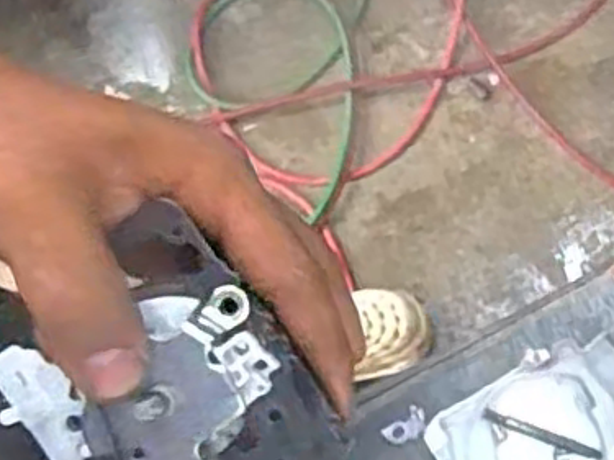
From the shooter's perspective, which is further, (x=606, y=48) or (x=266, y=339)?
(x=606, y=48)

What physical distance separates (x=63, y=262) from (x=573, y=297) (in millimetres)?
312

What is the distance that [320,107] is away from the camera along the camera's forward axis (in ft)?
4.815

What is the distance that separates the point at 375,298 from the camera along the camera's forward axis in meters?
1.345

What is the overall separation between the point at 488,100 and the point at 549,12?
17.9 centimetres

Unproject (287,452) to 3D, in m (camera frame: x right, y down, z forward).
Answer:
(-0.009, 0.117, 0.510)

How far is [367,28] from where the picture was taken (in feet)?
4.856

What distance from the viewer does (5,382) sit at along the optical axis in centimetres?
30.6

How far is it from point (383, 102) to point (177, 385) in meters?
1.202

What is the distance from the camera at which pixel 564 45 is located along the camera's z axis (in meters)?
1.430

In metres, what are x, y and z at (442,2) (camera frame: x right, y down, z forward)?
(0.209, -0.348, 1.475)

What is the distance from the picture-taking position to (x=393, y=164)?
4.686 ft

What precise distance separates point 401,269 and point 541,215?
0.720 ft

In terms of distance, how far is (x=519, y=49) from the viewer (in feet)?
4.736

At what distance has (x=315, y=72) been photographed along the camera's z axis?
1484 millimetres

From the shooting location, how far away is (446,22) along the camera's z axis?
1.461m

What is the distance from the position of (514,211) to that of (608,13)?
340 millimetres

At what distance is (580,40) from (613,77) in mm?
79

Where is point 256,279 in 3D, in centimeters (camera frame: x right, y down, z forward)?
(-1.5, 1.5, 30.6)
